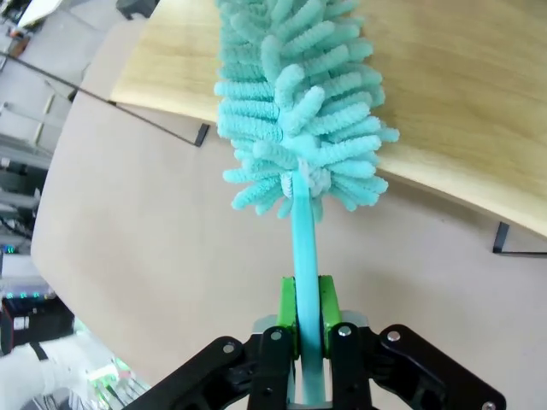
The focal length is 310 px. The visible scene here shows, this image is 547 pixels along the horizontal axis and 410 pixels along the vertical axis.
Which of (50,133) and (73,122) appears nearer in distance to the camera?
(73,122)

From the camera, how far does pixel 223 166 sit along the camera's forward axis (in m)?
0.370

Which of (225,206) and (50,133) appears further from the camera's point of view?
(50,133)

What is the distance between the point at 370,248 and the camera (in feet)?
0.979

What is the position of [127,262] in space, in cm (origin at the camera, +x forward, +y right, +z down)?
(42.6, -20.5, 7.3)

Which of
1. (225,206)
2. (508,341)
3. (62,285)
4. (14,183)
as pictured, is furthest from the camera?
(14,183)

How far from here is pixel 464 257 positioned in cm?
25.9

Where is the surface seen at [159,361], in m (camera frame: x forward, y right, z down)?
(0.391, -0.153, 0.211)

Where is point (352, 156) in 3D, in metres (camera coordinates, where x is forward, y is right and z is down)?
(0.130, 0.037, -0.025)

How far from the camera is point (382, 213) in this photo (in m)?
0.297

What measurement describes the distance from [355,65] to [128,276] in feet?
1.362

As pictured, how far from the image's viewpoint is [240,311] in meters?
0.347

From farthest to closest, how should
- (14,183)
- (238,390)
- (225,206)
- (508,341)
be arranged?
(14,183) > (225,206) > (508,341) > (238,390)

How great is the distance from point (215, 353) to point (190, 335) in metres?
0.312

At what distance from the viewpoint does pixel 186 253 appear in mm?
384

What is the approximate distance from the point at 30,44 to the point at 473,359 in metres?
4.478

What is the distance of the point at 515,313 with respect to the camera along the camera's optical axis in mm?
228

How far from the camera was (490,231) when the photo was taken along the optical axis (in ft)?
0.822

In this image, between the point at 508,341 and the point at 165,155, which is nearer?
the point at 508,341

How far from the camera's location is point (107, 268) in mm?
445

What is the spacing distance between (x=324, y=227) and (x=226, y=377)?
0.796 feet

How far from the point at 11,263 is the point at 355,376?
1.969 m

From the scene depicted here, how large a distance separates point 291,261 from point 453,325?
0.603 feet
